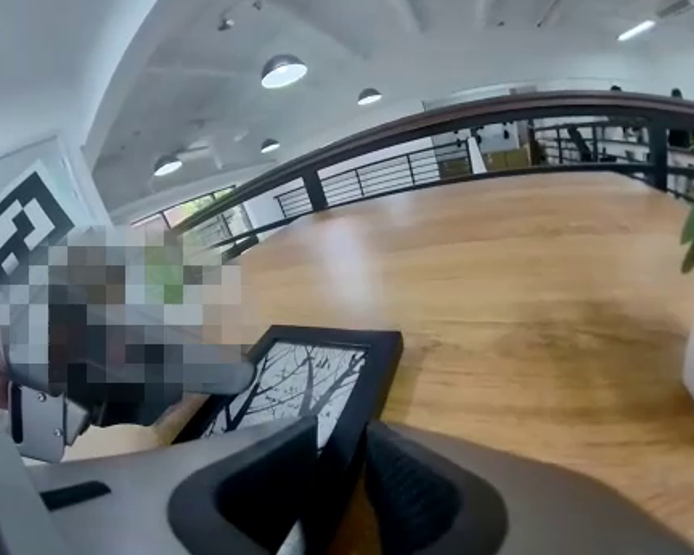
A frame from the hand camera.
Determine whether the surface at (510,229) or the surface at (230,385) is closer to the camera.
The surface at (230,385)
Determine whether the surface at (402,258) or the surface at (371,235) is closer to the camera.
The surface at (402,258)
Determine whether the surface at (466,475) or the surface at (413,349) is closer to the camera.
The surface at (466,475)
Estimate depth: the surface at (222,460).
57 millimeters
Checking: how far is the surface at (413,349) from the surface at (230,385)?
118 millimeters
Estimate how far the surface at (466,475) lies from the surface at (371,235) in the physical scene.
377 millimeters
